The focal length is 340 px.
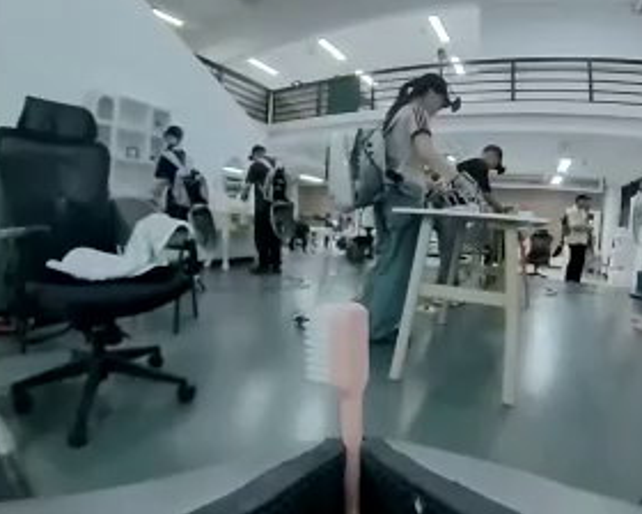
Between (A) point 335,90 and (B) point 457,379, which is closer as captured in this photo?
(B) point 457,379

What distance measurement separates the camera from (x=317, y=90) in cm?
655.3

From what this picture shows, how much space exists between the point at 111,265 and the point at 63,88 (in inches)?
99.29

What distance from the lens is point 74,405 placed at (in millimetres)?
1022

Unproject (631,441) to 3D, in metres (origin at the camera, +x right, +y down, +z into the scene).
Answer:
(1.017, 0.607, 0.794)

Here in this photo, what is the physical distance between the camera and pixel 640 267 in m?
3.556

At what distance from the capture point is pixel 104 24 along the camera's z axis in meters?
2.782

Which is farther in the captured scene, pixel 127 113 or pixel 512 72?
pixel 512 72

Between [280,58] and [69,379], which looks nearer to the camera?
[69,379]

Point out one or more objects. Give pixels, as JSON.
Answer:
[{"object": "slim pink toothbrush", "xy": [340, 361]}]

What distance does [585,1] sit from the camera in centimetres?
389.4

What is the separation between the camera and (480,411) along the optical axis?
1105 mm

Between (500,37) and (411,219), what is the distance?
5.465m

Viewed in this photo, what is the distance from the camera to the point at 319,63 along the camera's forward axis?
729.3cm

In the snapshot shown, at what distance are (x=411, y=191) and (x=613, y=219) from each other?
721.9cm

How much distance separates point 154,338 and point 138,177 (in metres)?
2.188

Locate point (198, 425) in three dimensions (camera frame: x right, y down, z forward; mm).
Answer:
(-395, 529, 1000)

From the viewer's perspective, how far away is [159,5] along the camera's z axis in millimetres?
6131
